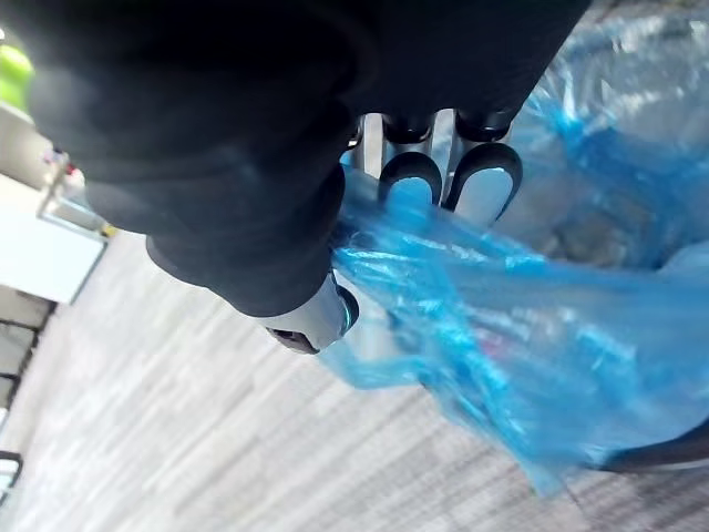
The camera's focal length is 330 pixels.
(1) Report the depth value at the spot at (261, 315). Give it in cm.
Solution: 7.6
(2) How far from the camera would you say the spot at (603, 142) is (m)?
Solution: 0.180
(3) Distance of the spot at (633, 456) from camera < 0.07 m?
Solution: No
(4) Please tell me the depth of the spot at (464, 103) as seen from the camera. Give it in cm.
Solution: 7.0
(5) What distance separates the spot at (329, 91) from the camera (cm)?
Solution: 4.8
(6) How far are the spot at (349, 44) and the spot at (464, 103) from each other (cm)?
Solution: 3.5
